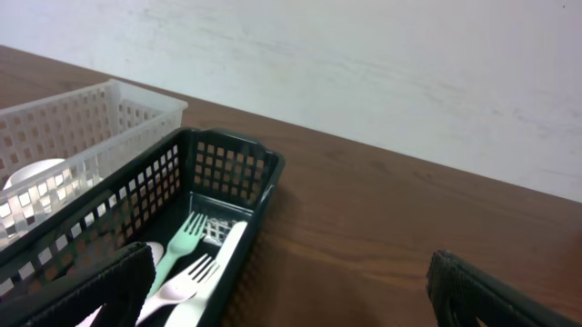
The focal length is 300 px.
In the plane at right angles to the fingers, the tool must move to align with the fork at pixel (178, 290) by 93 millimetres left and 130 millimetres down.
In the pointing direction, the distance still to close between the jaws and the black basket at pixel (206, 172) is 249 millimetres.
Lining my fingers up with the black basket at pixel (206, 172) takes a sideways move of 101 millimetres left.
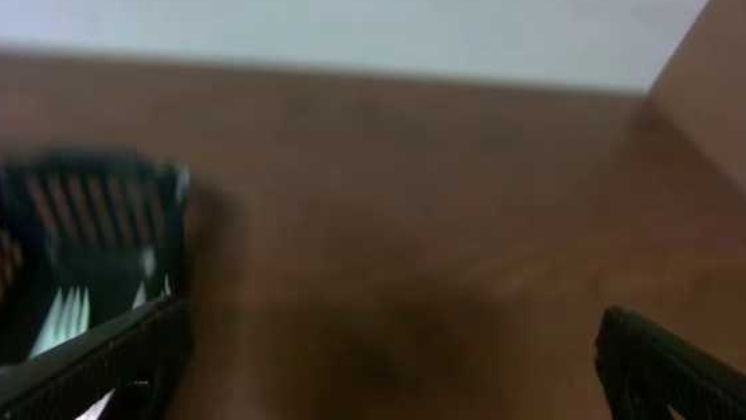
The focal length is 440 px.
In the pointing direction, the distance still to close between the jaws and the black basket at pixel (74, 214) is 189 millimetres.
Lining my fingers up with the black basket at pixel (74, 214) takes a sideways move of 222 millimetres left.
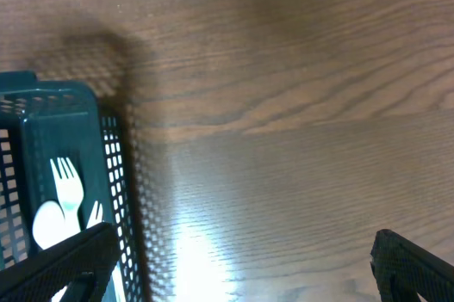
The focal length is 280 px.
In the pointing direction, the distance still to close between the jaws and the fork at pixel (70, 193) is 164 millimetres.
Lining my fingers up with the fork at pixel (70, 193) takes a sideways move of 177 millimetres left.
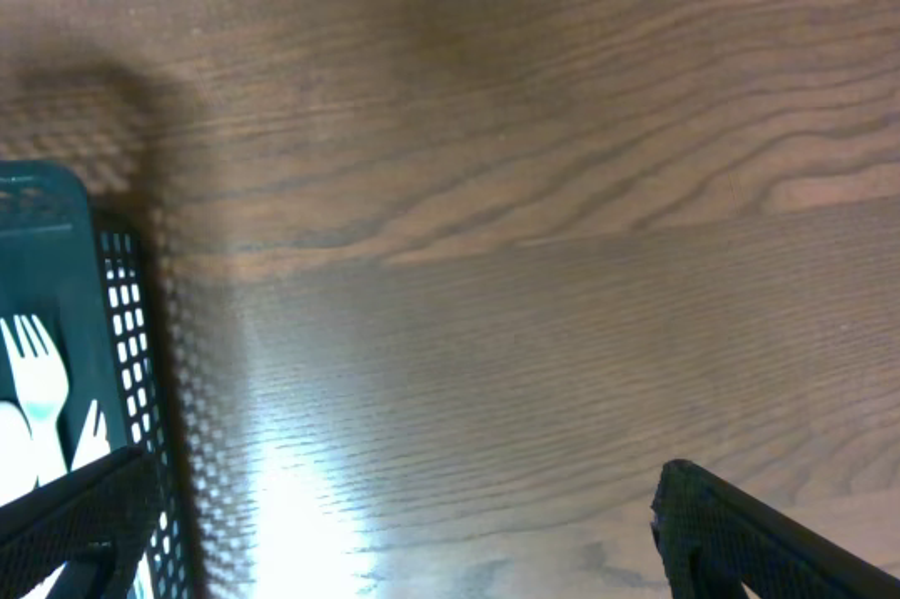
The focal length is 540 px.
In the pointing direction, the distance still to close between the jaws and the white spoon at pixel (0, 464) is 140 millimetres.
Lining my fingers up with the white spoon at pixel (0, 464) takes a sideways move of 205 millimetres left.
